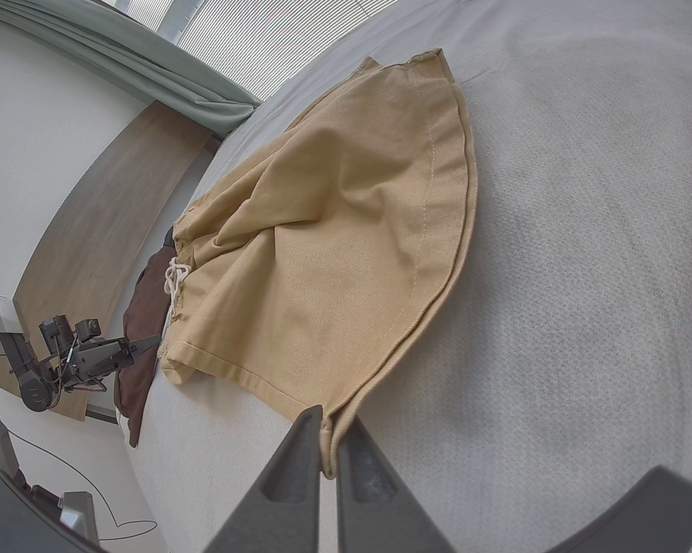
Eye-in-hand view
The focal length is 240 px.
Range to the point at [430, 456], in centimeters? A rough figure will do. About 7 centimeters.
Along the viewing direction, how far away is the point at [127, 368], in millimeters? About 348 millimeters.
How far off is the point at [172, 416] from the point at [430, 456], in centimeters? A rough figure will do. About 29 centimeters.
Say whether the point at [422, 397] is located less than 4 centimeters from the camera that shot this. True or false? False.
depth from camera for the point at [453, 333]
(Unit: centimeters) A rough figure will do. About 9 centimeters.
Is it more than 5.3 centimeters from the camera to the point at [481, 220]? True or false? True.
